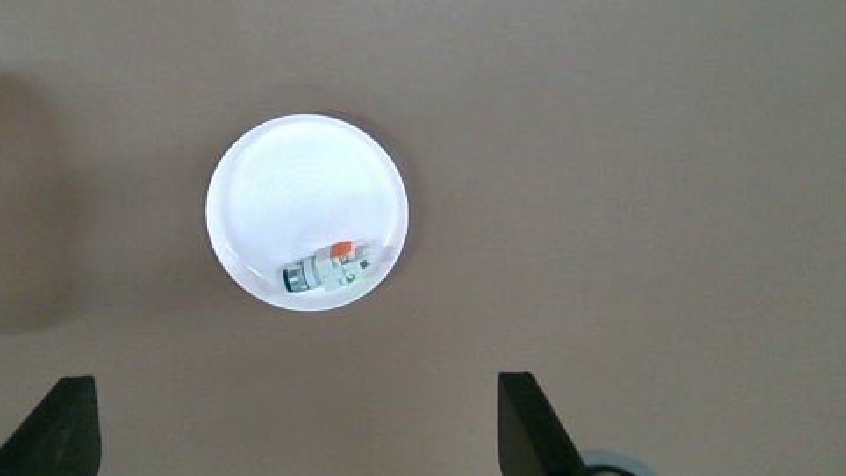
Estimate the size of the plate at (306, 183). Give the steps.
Physical size ≈ 18.4 cm
Edges: (206, 212), (408, 212)
Size in pixels = 408 − 206 = 202 px
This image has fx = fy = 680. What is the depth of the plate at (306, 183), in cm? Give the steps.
Distance from the camera = focal length × physical size / size in pixels = 680 × 18.4 / 202 = 61.9 cm
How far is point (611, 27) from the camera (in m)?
0.59
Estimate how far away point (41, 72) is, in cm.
62.4
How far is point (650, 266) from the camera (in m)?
0.63
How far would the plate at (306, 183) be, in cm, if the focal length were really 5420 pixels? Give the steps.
Distance from the camera = focal length × physical size / size in pixels = 5420 × 18.4 / 202 = 493.7 cm
